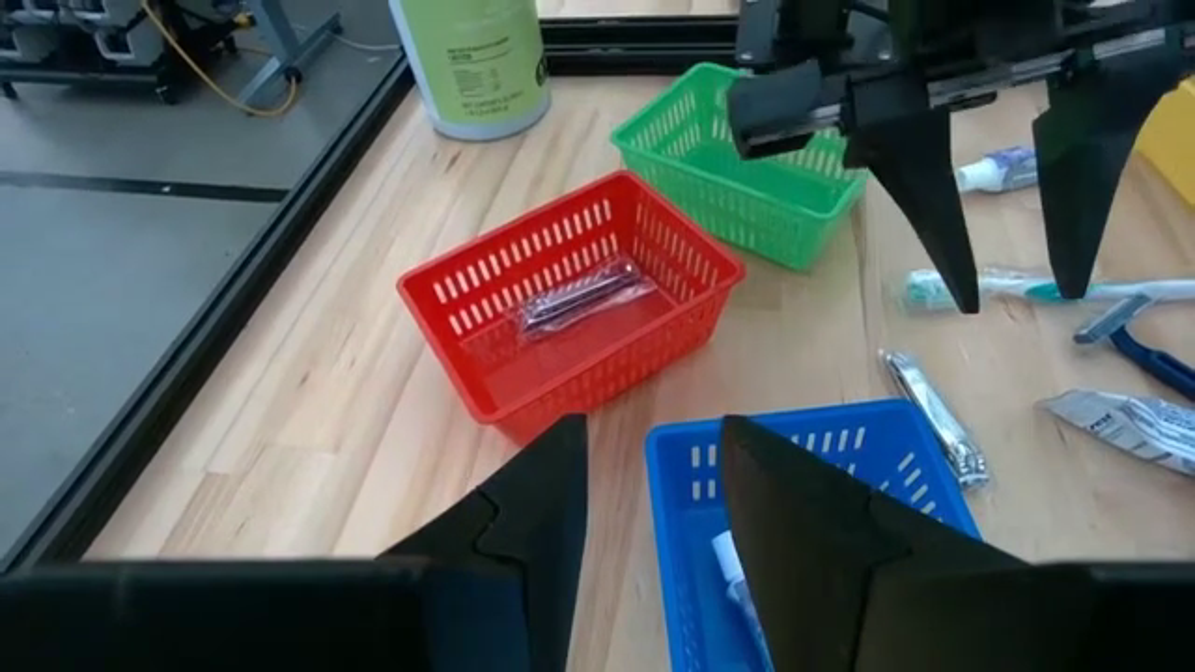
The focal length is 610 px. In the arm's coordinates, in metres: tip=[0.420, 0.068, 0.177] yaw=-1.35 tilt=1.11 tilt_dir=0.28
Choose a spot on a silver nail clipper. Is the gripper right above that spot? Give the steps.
Silver nail clipper: pixel (964, 456)
Where the gripper would land: (674, 652)
Error right in the image ≈ 0.139 m
Error up in the image ≈ 0.091 m
Image right, in the arm's axes = (cos(yaw), sin(yaw)) = (cos(-1.35), sin(-1.35)) = (0.219, -0.976)
Image up, in the arm's axes = (-sin(yaw), cos(yaw)) = (0.976, 0.219)
Move = error right · image right + error up · image up = 0.139 · (0.219, -0.976) + 0.091 · (0.976, 0.219) = (0.119, -0.116) m
Target = tip + move = (0.420, 0.068) + (0.119, -0.116) = (0.539, -0.048) m
Distance to move = √(0.119² + (-0.116)²) = 0.166 m
Lined up (within 0.02 m)? 0.166 ≥ 0.02, so no
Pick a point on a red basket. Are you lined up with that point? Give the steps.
Red basket: pixel (529, 254)
Where the gripper would land: (674, 652)
Error right in the image ≈ -0.068 m
Error up in the image ≈ 0.218 m
Image right, in the arm's axes = (cos(yaw), sin(yaw)) = (cos(-1.35), sin(-1.35)) = (0.219, -0.976)
Image up, in the arm's axes = (-sin(yaw), cos(yaw)) = (0.976, 0.219)
Move = error right · image right + error up · image up = -0.068 · (0.219, -0.976) + 0.218 · (0.976, 0.219) = (0.198, 0.114) m
Target = tip + move = (0.420, 0.068) + (0.198, 0.114) = (0.618, 0.182) m
Distance to move = √(0.198² + 0.114²) = 0.228 m
Lined up (within 0.02 m)? 0.228 ≥ 0.02, so no
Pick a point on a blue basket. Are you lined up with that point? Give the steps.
Blue basket: pixel (869, 437)
Where the gripper would land: (674, 652)
Error right in the image ≈ 0.089 m
Error up in the image ≈ 0.086 m
Image right, in the arm's axes = (cos(yaw), sin(yaw)) = (cos(-1.35), sin(-1.35)) = (0.219, -0.976)
Image up, in the arm's axes = (-sin(yaw), cos(yaw)) = (0.976, 0.219)
Move = error right · image right + error up · image up = 0.089 · (0.219, -0.976) + 0.086 · (0.976, 0.219) = (0.103, -0.068) m
Target = tip + move = (0.420, 0.068) + (0.103, -0.068) = (0.523, 0.000) m
Distance to move = √(0.103² + (-0.068)²) = 0.123 m
Lined up (within 0.02 m)? 0.123 ≥ 0.02, so no
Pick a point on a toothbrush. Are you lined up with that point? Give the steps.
Toothbrush: pixel (1001, 282)
Where the gripper would land: (674, 652)
Error right in the image ≈ 0.203 m
Error up in the image ≈ 0.203 m
Image right, in the arm's axes = (cos(yaw), sin(yaw)) = (cos(-1.35), sin(-1.35)) = (0.219, -0.976)
Image up, in the arm's axes = (-sin(yaw), cos(yaw)) = (0.976, 0.219)
Move = error right · image right + error up · image up = 0.203 · (0.219, -0.976) + 0.203 · (0.976, 0.219) = (0.243, -0.154) m
Target = tip + move = (0.420, 0.068) + (0.243, -0.154) = (0.663, -0.086) m
Distance to move = √(0.243² + (-0.154)²) = 0.288 m
Lined up (within 0.02 m)? 0.288 ≥ 0.02, so no
